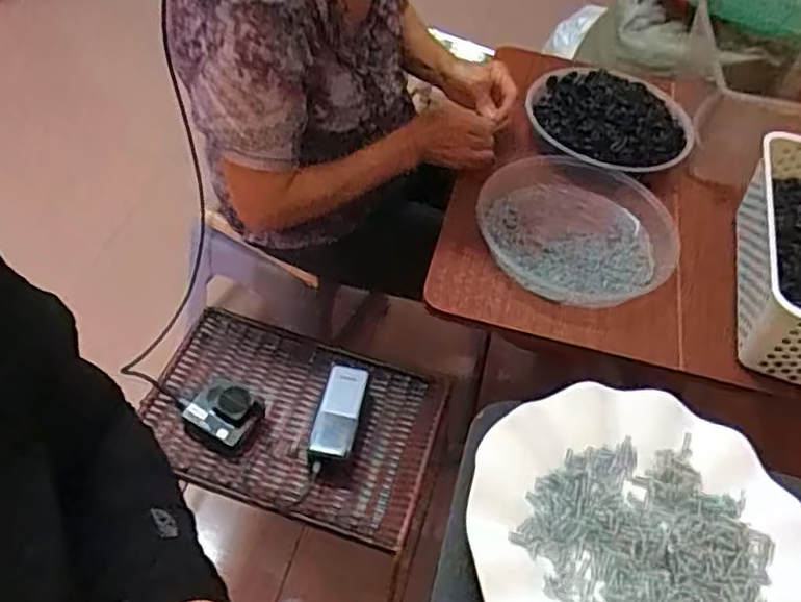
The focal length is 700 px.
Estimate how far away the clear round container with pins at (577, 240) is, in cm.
85.0
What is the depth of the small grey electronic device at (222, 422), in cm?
87.1
